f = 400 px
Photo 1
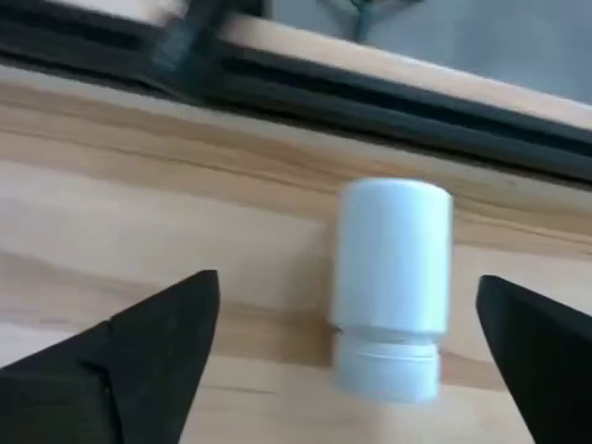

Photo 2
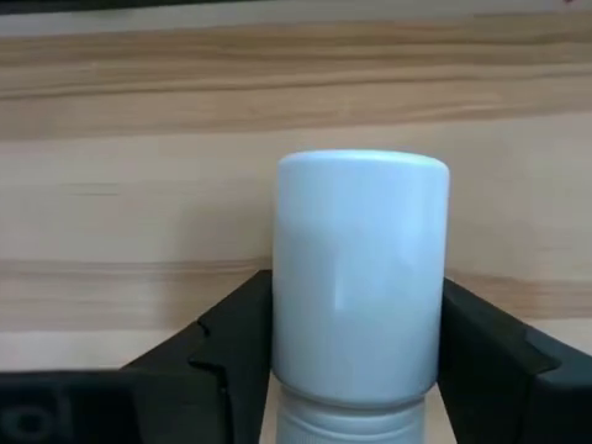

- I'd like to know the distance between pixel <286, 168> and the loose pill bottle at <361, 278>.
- approx. 0.029 m
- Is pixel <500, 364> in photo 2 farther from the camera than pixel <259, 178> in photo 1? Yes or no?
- no
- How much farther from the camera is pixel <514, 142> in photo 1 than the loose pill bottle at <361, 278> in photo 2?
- 0.088 m
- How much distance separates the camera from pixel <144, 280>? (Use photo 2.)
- approx. 0.121 m
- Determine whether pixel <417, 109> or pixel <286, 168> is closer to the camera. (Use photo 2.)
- pixel <286, 168>
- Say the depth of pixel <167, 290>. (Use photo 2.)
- approx. 0.120 m
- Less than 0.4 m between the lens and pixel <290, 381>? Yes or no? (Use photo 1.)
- yes
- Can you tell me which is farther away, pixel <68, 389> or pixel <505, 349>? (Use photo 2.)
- pixel <505, 349>
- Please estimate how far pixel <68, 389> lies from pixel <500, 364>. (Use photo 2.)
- approx. 0.065 m
